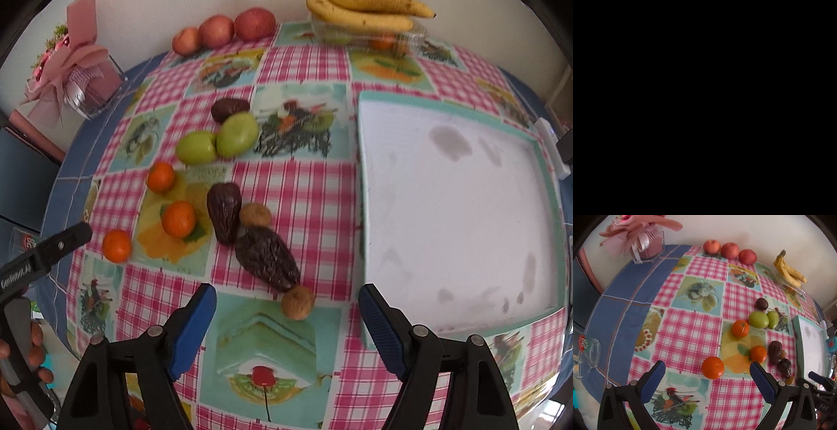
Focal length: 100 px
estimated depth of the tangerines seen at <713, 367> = 15.3 centimeters
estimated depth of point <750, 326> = 22.6 centimeters
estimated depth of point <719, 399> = 16.0 centimeters
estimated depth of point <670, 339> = 19.3 centimeters
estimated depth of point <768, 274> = 34.0 centimeters
